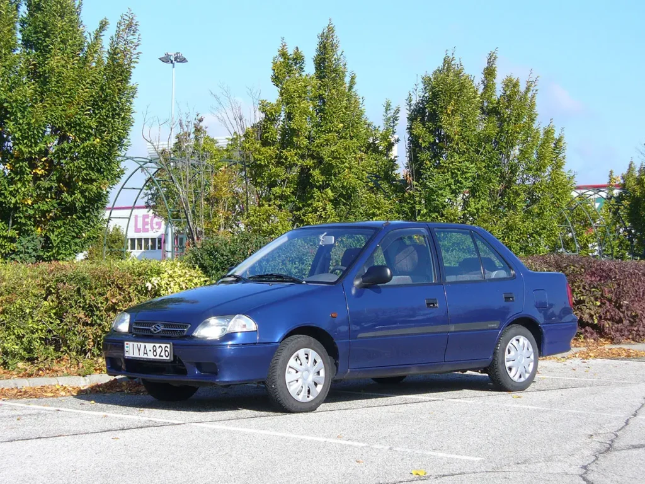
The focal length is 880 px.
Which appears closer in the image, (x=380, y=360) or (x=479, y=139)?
(x=380, y=360)

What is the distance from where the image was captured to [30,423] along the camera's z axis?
287 inches

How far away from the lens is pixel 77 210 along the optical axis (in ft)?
53.1

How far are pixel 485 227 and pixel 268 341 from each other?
13642 millimetres

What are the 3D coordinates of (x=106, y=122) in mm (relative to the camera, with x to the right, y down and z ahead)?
(-3855, -2133, 15742)

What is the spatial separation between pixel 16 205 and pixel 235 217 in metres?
9.31

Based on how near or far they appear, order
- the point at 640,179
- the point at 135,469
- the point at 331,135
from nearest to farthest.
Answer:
1. the point at 135,469
2. the point at 331,135
3. the point at 640,179

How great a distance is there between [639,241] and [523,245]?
37.7ft

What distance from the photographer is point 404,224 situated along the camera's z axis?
9.08 metres

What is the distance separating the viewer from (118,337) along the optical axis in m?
8.02

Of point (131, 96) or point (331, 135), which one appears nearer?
point (131, 96)

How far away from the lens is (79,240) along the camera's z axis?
1647cm

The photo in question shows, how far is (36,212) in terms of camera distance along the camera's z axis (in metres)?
15.3

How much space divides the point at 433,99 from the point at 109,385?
508 inches

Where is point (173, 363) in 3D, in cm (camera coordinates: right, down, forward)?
(-127, 104, 751)

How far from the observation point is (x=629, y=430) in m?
7.24

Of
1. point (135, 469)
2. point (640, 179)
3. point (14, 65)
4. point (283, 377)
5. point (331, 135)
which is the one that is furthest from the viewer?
point (640, 179)

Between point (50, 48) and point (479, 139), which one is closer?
point (50, 48)

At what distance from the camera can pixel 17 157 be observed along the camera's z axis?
14602mm

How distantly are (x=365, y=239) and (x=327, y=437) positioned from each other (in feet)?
8.43

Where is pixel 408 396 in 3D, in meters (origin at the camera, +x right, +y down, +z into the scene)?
(0.88, 1.59, 9.05)

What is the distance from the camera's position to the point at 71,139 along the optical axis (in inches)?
607

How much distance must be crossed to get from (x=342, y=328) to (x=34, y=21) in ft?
38.9
